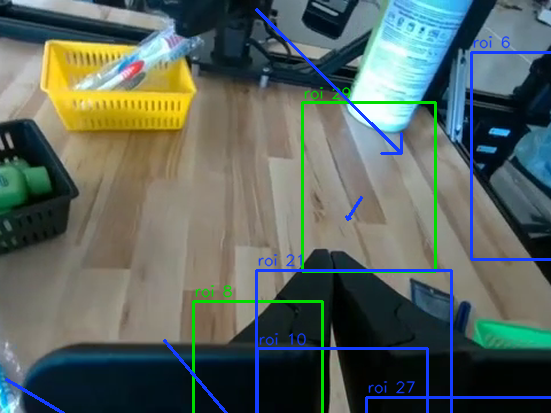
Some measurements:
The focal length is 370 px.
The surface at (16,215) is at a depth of 28 cm.
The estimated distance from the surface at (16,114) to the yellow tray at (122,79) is 12 cm.
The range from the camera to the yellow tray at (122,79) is 44 cm.
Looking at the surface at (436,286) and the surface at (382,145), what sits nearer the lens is the surface at (436,286).
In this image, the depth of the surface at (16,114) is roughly 43 cm.
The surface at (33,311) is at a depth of 28 cm.
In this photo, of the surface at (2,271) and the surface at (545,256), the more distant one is the surface at (545,256).
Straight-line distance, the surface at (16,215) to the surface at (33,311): 7 cm.
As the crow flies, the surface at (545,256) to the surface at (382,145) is 26 cm.
